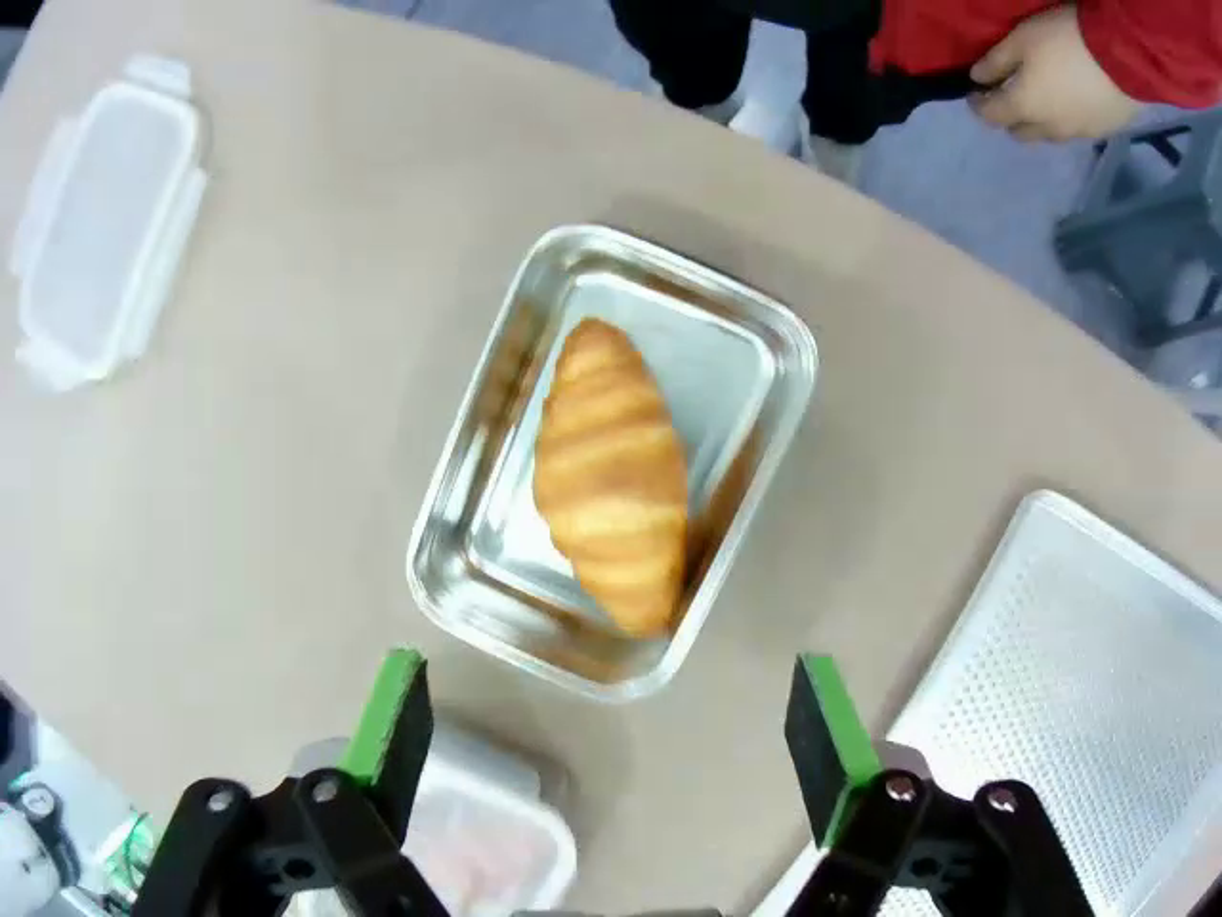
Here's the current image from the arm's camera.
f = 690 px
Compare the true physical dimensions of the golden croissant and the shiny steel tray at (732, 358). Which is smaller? golden croissant
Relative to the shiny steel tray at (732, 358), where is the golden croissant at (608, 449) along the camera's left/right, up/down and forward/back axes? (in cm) left 5.7, down 4.4 and back 2.8
